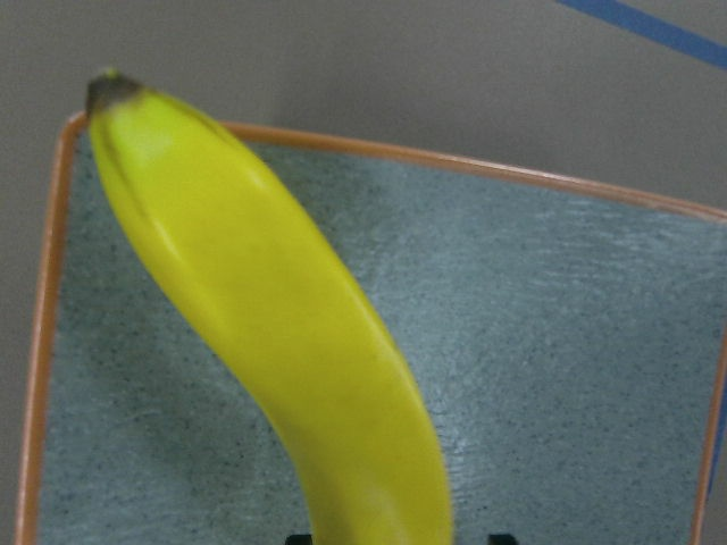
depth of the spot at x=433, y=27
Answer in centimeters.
20.8 centimeters.
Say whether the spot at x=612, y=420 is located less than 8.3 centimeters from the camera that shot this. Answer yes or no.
No.
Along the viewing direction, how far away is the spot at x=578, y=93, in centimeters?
22.7 centimeters.
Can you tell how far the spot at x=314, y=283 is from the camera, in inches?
4.8 inches.
